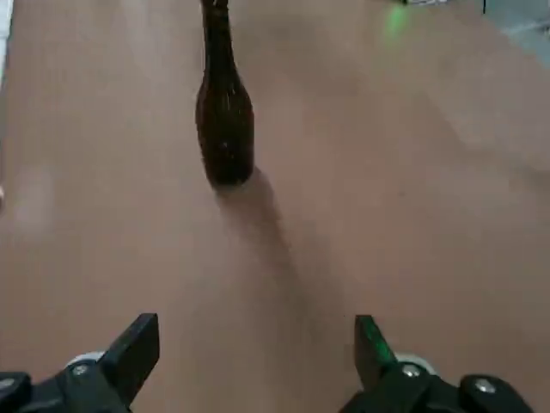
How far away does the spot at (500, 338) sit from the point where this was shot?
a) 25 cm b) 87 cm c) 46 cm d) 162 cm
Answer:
c)
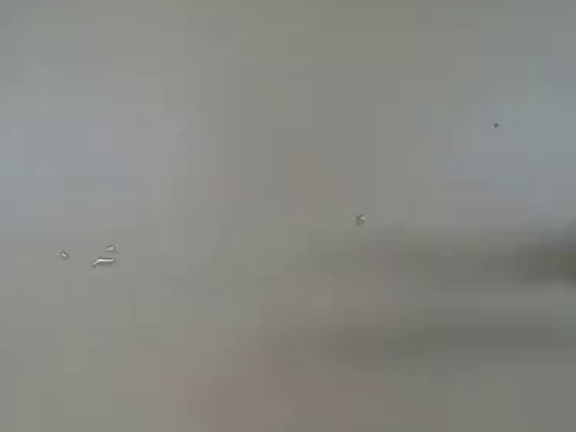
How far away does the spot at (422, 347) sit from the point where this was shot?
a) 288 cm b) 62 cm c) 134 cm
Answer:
b)
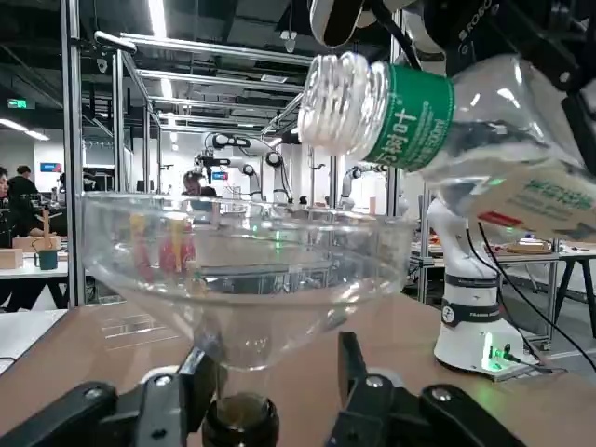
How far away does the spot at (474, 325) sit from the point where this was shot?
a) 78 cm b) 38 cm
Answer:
a)
